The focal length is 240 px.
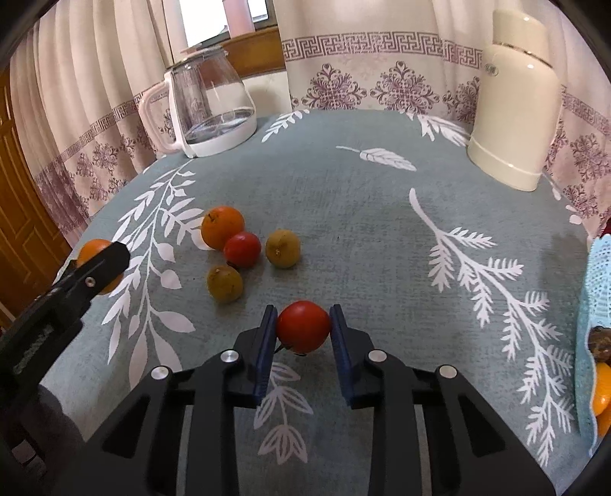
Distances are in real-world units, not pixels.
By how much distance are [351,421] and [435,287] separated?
103 mm

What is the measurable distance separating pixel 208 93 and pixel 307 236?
325 millimetres

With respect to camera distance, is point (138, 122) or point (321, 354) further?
point (138, 122)

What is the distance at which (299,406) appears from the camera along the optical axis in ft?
0.362

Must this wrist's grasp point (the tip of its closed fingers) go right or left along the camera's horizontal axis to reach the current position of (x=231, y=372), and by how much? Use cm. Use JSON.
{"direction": "left", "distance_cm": 2.6}

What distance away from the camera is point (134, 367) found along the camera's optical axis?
0.429ft

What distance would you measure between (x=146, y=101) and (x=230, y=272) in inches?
13.10

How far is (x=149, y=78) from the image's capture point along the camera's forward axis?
39.4cm

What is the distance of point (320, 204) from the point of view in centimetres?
21.7

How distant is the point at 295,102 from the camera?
0.432 metres

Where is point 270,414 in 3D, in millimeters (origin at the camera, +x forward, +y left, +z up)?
(108, 19, -91)

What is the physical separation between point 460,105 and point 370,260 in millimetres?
488

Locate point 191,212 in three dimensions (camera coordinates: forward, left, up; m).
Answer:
(0.246, 0.129, 0.045)

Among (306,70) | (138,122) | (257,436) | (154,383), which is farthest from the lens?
(138,122)

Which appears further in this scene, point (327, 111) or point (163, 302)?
point (327, 111)

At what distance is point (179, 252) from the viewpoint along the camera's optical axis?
0.207 meters

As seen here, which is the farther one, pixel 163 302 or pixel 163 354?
pixel 163 302

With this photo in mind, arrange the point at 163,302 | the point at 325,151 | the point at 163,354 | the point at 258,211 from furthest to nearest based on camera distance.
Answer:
the point at 325,151, the point at 258,211, the point at 163,302, the point at 163,354

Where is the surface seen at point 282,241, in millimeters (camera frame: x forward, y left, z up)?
(168, 15, 7)

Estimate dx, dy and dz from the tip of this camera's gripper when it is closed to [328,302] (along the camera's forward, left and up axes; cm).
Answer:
(2.3, -1.6, 0.3)

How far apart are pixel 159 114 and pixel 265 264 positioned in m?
0.619

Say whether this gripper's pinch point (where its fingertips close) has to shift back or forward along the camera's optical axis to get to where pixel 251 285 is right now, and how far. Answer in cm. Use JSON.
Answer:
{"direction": "forward", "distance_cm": 4.2}

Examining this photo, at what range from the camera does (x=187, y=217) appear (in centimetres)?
24.1

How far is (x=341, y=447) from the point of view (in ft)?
0.297

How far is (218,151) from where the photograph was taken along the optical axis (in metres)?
0.360

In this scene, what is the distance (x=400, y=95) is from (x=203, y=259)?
48.3 cm

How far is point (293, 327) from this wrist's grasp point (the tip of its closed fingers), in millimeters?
25
